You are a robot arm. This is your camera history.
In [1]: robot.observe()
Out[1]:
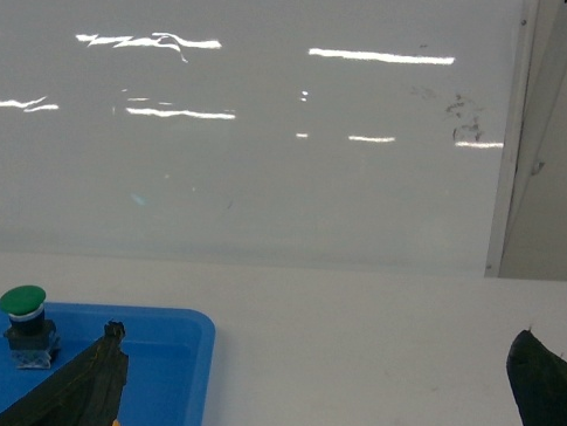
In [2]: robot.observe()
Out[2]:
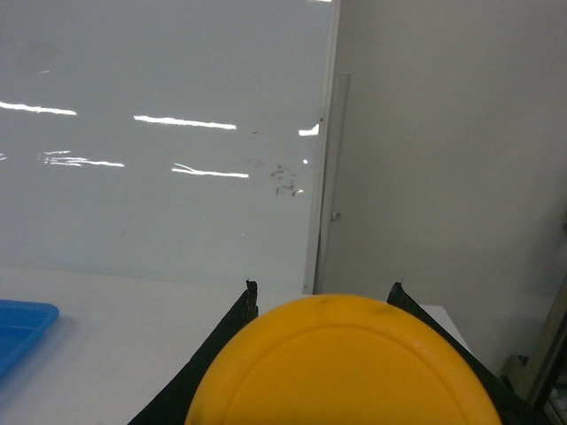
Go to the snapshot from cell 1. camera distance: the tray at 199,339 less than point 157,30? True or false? True.
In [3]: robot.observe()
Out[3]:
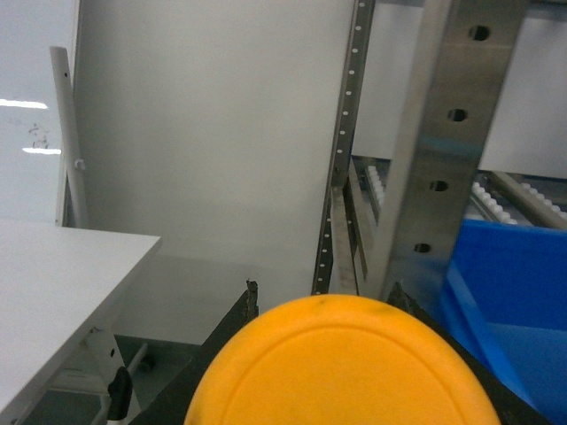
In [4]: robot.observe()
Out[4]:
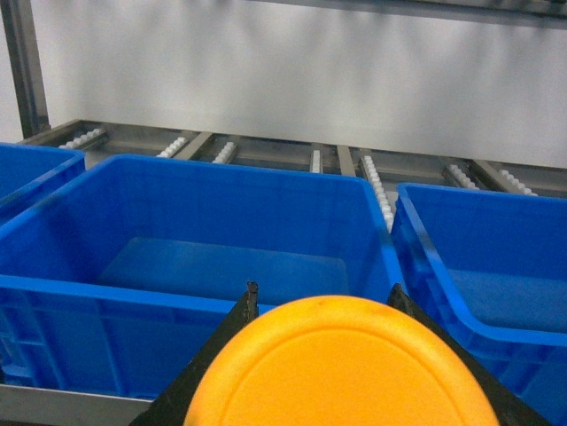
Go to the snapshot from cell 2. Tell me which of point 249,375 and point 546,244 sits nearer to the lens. Should be point 249,375.
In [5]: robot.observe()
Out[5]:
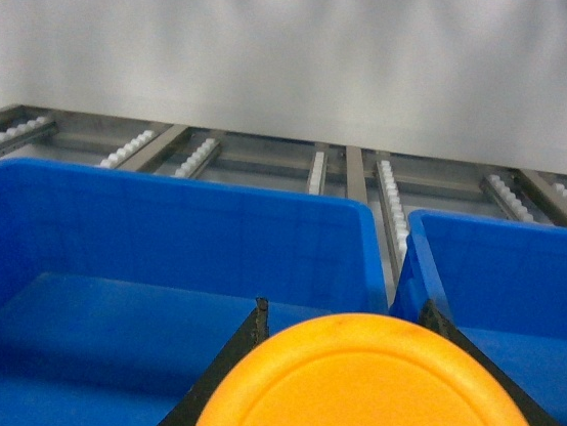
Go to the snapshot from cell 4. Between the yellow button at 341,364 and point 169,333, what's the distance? About 286 millimeters apart.
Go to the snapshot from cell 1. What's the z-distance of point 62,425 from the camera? Depth: 73 millimeters.
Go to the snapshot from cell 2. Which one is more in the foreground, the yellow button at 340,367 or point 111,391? Going with the yellow button at 340,367.
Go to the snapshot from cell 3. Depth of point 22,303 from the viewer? I'd say 559 millimeters.
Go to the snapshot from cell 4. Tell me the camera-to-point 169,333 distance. About 322 millimeters.
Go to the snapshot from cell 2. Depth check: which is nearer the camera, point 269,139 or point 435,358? Pretty sure it's point 435,358.
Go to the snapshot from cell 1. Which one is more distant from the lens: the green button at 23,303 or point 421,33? I think point 421,33.
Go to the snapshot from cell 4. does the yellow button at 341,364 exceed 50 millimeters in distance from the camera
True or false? True.
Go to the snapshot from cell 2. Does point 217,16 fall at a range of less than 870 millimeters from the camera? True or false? True.
